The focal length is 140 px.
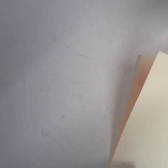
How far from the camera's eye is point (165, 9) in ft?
0.320

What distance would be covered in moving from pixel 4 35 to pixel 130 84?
92 millimetres

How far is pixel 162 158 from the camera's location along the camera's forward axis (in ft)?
0.264

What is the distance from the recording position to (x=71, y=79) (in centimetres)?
10.4

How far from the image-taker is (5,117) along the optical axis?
0.356ft

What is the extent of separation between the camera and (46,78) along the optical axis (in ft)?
0.351

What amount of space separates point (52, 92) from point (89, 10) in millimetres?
61

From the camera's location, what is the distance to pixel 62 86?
0.105 metres

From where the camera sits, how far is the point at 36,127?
0.105 meters

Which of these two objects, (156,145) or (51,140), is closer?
(156,145)

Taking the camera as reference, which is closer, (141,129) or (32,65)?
(141,129)

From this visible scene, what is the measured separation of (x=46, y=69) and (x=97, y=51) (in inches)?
1.45

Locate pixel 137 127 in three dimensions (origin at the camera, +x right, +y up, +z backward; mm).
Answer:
(35, -26, -84)

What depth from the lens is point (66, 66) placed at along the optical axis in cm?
10.5

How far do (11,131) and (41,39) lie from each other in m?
0.061

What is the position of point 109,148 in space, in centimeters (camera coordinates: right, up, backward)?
(1.8, -4.3, -9.7)

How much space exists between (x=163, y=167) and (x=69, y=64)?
0.299 feet

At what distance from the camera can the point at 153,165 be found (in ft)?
0.269

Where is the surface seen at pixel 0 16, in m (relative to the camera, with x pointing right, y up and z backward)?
(-0.054, 0.042, -0.115)

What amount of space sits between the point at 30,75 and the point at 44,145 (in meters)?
0.045

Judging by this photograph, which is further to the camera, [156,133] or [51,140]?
[51,140]
